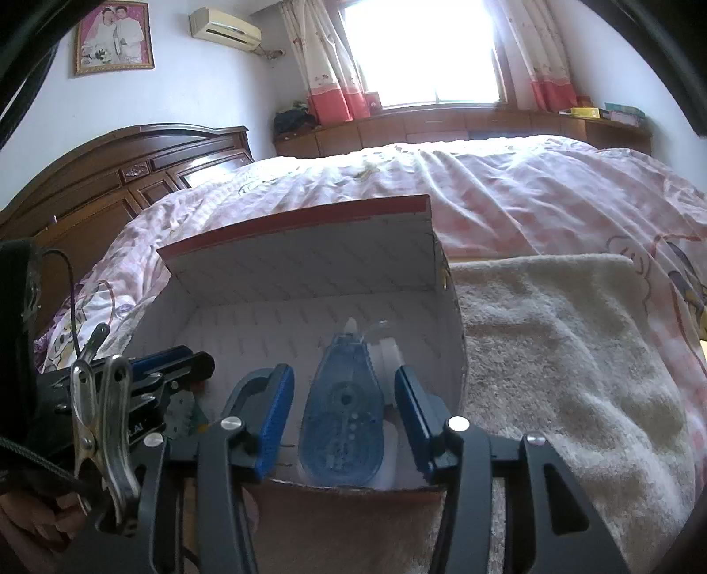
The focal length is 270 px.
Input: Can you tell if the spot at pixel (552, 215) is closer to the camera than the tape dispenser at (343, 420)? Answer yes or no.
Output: no
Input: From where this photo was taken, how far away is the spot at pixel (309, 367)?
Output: approx. 19.6 centimetres
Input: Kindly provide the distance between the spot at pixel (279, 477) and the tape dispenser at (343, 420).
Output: approx. 6.8 centimetres
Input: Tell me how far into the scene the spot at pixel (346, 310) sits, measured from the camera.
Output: approx. 22.9 centimetres
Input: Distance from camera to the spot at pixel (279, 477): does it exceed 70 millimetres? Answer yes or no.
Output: yes
